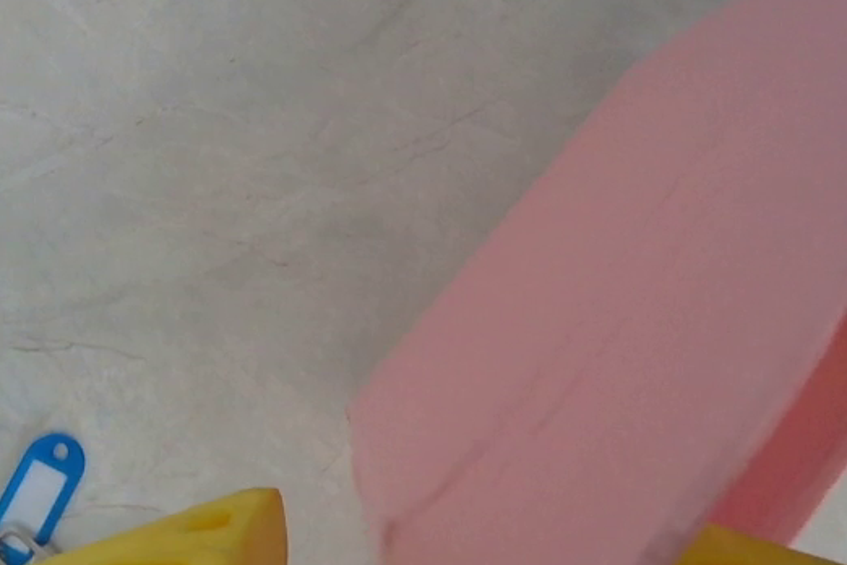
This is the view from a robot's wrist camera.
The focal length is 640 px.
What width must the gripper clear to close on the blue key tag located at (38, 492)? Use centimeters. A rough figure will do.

Approximately 2 centimeters.

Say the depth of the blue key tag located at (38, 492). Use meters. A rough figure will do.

Approximately 0.23 meters.

